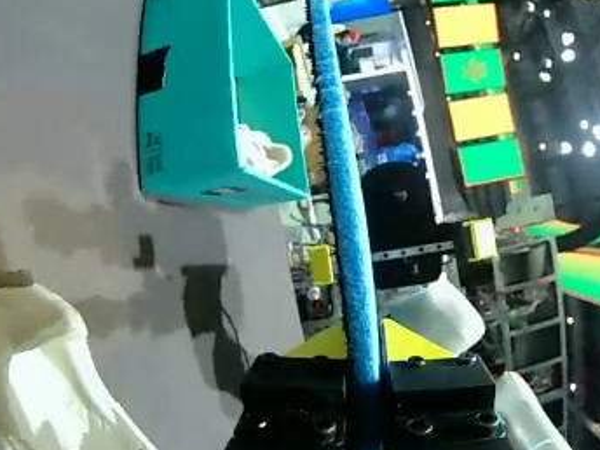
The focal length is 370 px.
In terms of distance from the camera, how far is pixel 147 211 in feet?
1.427

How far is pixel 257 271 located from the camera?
78.1 centimetres

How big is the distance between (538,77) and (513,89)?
0.570m

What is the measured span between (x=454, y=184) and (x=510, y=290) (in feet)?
15.042

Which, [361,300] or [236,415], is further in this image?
[236,415]

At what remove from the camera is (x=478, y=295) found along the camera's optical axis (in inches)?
91.36

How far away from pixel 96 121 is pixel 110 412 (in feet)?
0.951

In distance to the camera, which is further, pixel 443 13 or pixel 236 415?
pixel 443 13

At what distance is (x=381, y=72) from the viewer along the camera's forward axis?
6.184m

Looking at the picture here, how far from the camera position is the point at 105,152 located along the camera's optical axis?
0.365 m

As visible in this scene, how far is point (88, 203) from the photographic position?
13.07 inches

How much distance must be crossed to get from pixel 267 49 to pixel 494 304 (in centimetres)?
222.4

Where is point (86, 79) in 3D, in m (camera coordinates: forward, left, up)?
(0.331, 0.242, 0.144)

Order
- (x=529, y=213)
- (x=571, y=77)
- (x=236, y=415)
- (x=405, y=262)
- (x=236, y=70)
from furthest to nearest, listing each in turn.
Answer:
(x=529, y=213), (x=571, y=77), (x=236, y=70), (x=236, y=415), (x=405, y=262)

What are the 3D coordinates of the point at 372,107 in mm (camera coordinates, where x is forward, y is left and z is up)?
(6325, -1263, 2121)

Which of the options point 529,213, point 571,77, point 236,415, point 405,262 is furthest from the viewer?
point 529,213

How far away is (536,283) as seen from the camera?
2.043 meters

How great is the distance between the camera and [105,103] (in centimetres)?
36.6

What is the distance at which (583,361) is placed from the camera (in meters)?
4.943

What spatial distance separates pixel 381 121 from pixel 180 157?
638.1 cm

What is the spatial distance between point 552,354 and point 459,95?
5550mm

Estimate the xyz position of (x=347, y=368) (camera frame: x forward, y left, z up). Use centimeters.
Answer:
(8.5, -1.0, -3.5)

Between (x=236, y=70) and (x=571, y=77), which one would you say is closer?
(x=236, y=70)
